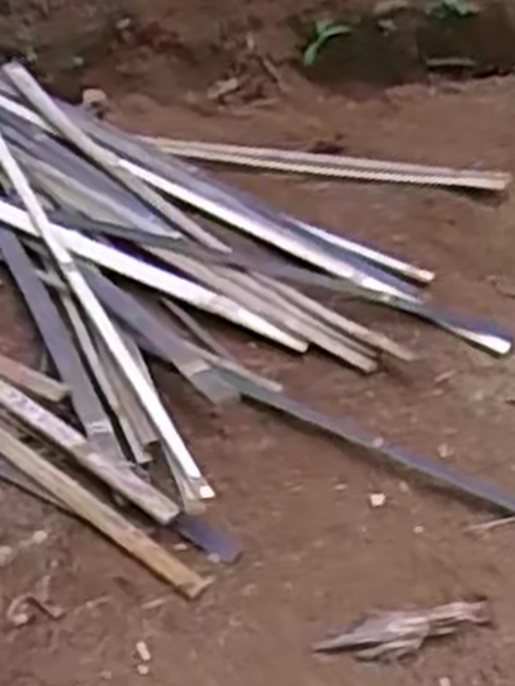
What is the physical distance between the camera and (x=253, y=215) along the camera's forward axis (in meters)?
1.69

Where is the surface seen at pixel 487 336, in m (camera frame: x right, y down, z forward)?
(0.305, -0.008, 1.486)

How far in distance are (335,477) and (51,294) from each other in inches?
17.67

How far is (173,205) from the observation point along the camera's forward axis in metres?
1.69

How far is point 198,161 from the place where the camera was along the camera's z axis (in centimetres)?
181.7

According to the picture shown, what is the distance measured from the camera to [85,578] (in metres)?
1.07

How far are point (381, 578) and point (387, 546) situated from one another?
60 mm

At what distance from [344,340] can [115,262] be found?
32.1 cm

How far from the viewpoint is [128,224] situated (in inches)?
63.66

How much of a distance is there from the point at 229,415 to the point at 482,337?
0.39 m

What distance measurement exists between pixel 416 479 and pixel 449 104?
1139 millimetres

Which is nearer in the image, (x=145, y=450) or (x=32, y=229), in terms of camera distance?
(x=145, y=450)

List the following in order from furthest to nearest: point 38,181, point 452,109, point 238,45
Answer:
1. point 238,45
2. point 452,109
3. point 38,181

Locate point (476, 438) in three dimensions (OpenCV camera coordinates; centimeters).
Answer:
(26.4, 11.5, 133.6)

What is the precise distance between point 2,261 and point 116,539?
49.3cm

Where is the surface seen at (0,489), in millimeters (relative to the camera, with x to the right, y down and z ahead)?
(-265, 152, 1149)

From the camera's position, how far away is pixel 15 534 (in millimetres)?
1112

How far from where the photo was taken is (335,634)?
1029mm

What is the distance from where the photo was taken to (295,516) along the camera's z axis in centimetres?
118.5

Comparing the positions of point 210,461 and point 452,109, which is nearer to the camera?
point 210,461

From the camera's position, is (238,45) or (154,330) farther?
(238,45)

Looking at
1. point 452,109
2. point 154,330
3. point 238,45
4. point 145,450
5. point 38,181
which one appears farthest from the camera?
point 238,45

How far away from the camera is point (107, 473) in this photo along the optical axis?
1176 millimetres
